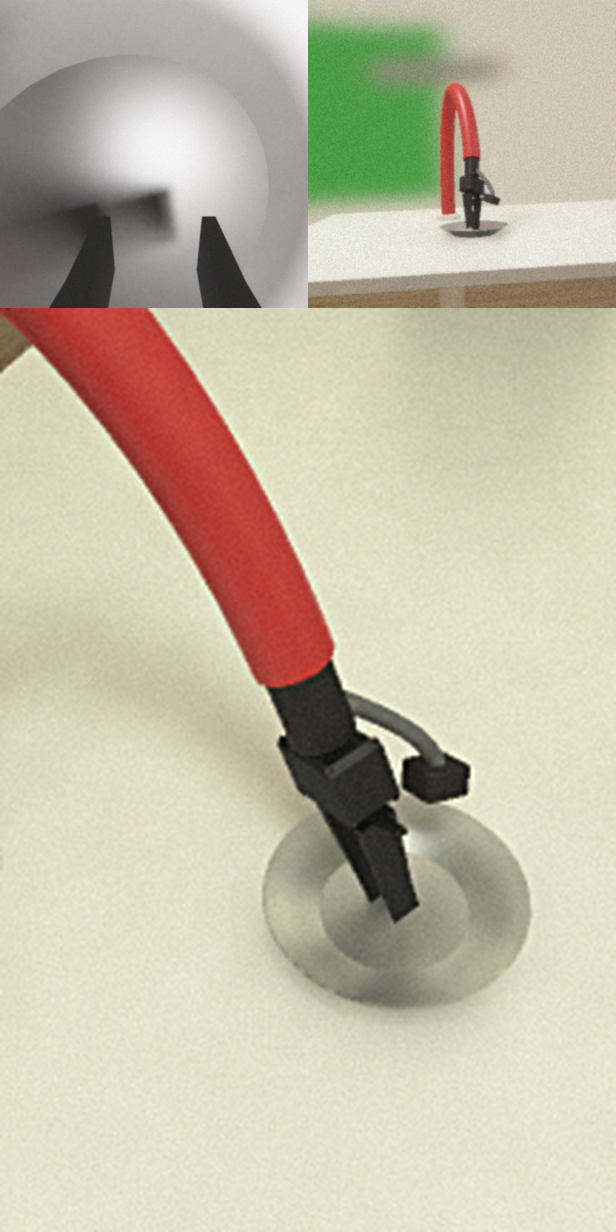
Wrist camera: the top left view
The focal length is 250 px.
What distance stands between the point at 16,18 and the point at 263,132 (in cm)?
8.6

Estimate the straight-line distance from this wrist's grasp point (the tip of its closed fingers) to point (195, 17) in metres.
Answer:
0.070

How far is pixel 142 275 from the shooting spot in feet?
0.310

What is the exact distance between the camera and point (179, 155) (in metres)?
0.089

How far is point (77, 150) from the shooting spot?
0.253 feet

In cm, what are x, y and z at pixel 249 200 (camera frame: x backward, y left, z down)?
(-10.3, -3.9, 1.9)

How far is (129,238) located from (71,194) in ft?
0.086

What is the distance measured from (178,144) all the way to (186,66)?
0.084 ft

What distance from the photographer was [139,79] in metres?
0.078

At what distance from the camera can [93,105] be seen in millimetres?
76

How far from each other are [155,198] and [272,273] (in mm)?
67

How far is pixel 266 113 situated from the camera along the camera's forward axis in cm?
9.4

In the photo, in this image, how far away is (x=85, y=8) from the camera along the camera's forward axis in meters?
0.065

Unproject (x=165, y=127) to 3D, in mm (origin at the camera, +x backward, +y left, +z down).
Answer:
(-85, -4, -9)

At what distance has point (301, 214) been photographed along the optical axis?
0.350ft

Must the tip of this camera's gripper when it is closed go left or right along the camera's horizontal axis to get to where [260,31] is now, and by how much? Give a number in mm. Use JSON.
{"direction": "right", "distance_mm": 33}

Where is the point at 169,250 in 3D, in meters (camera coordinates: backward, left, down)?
(-0.096, -0.006, 0.037)

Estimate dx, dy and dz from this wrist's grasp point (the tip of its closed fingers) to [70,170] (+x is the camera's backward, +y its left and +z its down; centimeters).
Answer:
(0.3, 2.6, -2.4)

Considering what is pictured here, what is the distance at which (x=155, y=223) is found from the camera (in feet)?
0.300

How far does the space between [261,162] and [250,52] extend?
0.140 feet
